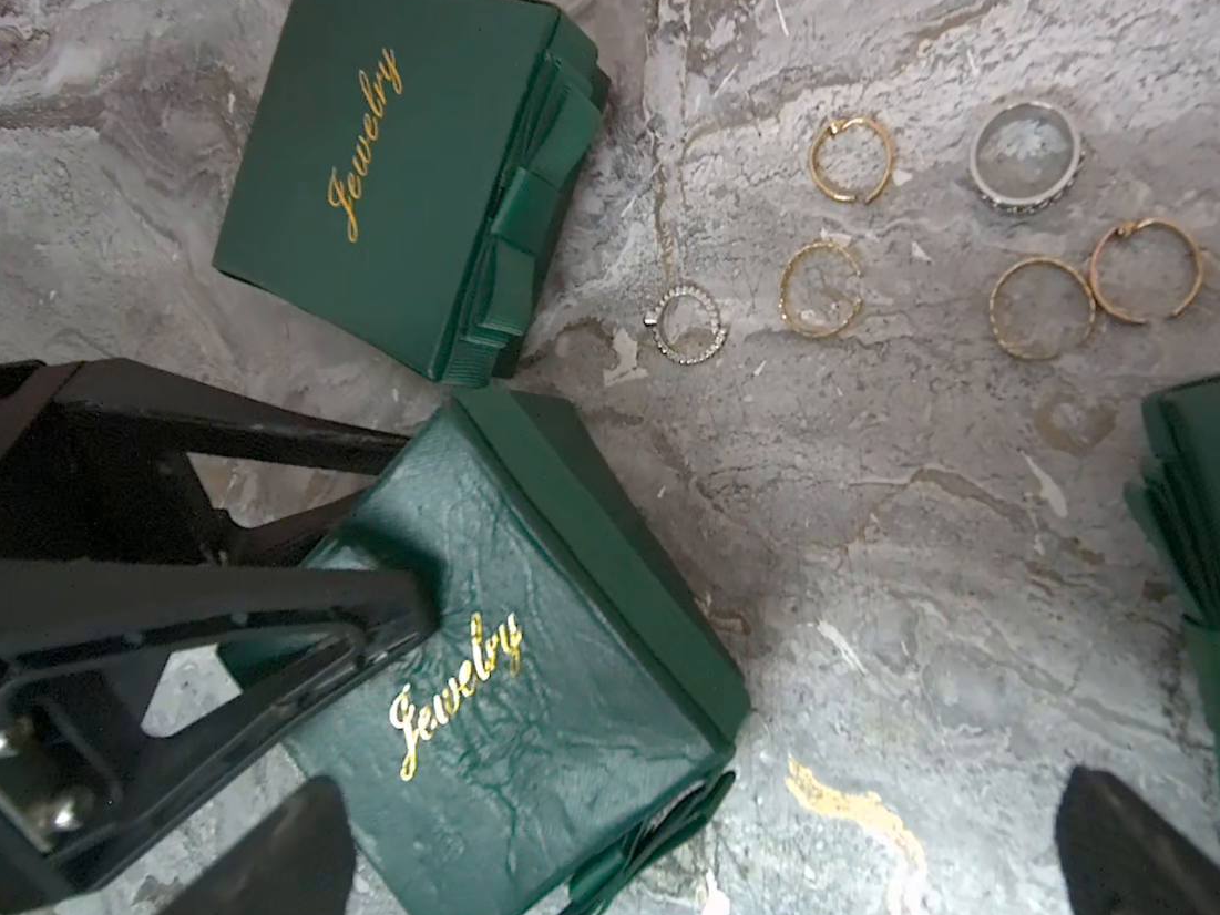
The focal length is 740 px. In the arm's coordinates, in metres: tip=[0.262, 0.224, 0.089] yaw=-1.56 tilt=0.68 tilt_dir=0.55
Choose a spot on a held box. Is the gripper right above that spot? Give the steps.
Held box: at (523, 694)
Going straight down, the gripper lands at: (855, 675)
Offset right in the picture ~ -0.056 m
Offset up in the picture ~ 0.001 m
Picture right, in the arm's axes = (cos(yaw), sin(yaw)) = (cos(-1.56), sin(-1.56)) = (0.011, -1.000)
Picture up, in the arm's axes = (-sin(yaw), cos(yaw)) = (1.000, 0.011)
Move = offset right * picture right + offset up * picture up = -0.056 * (0.011, -1.000) + 0.001 * (1.000, 0.011) = (0.000, 0.056) m
New position = tip + move = (0.262, 0.224) + (0.000, 0.056) = (0.262, 0.280) m
Length of the move = sqrt(0.000**2 + 0.056**2) = 0.056 m
Lined up (within 0.02 m)? 0.056 >= 0.02, so no
